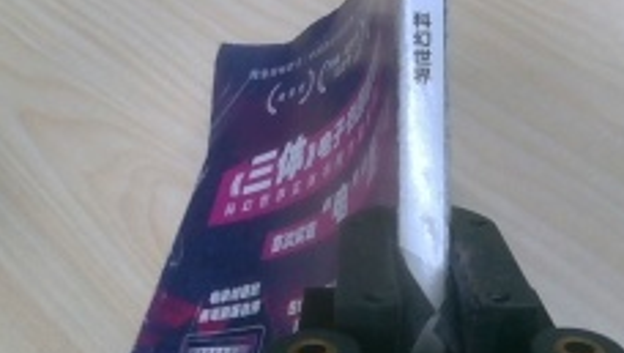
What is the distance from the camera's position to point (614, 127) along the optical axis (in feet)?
0.789

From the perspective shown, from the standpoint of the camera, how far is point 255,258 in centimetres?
22.9

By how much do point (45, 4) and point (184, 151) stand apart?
13.2 cm

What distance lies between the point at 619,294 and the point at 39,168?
0.842ft

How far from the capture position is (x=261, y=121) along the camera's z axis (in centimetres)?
26.0

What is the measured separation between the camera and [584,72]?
0.836 ft

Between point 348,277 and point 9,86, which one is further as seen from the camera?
point 9,86

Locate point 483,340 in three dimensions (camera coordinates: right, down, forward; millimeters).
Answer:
(22, 21, 73)

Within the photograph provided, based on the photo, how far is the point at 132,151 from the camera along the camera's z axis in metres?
0.281

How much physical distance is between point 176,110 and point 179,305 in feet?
0.319

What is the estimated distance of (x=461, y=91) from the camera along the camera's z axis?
26.3cm

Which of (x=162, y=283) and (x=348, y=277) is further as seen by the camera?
(x=162, y=283)

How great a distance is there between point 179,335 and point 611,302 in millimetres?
163

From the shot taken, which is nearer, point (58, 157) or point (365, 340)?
point (365, 340)

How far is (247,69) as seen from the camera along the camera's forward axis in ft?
0.926

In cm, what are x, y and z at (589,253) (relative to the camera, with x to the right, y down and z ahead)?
(10.6, 2.9, 21.9)

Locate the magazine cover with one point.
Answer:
(291, 184)

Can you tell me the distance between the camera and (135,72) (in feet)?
0.992
